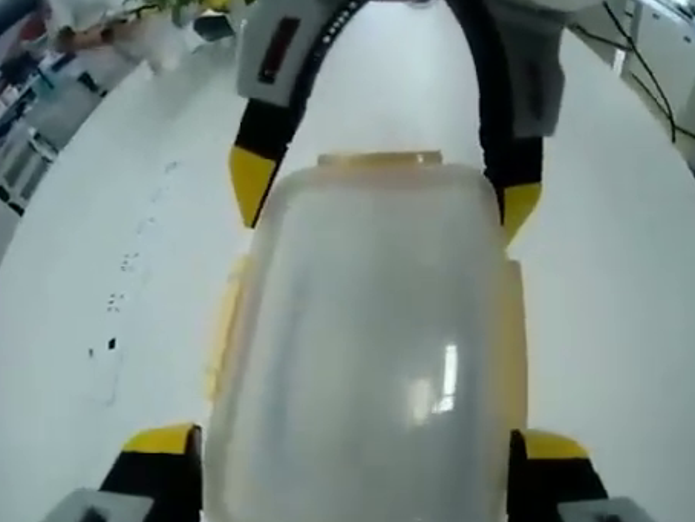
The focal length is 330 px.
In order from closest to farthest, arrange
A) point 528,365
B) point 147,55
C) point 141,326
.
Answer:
point 528,365 → point 141,326 → point 147,55

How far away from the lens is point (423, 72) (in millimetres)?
326

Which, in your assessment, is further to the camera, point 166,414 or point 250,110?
point 166,414

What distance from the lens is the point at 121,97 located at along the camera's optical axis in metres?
0.61

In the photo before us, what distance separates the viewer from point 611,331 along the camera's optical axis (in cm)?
15.1

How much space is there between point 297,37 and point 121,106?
75.7cm

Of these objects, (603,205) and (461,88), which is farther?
(461,88)

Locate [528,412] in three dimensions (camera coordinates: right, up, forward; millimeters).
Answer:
(99, -81, 142)

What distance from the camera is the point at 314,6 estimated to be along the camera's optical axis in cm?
7.9

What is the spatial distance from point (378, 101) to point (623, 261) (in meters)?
0.27

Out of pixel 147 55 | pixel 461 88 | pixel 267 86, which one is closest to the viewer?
pixel 267 86

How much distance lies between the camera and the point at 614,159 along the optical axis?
217 millimetres

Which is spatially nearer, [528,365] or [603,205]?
[528,365]

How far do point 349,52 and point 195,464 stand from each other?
0.47m

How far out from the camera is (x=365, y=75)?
1.115ft

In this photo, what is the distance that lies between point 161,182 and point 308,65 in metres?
0.30

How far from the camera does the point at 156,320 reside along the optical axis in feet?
0.73

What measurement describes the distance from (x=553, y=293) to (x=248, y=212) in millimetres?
181

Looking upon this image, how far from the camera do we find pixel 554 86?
0.302ft

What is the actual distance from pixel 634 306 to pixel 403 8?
2.072ft

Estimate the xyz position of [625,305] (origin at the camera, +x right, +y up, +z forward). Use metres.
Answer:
(0.186, -0.026, 0.156)

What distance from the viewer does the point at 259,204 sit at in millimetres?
137

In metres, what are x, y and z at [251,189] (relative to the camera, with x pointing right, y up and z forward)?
(-0.041, 0.031, 0.132)
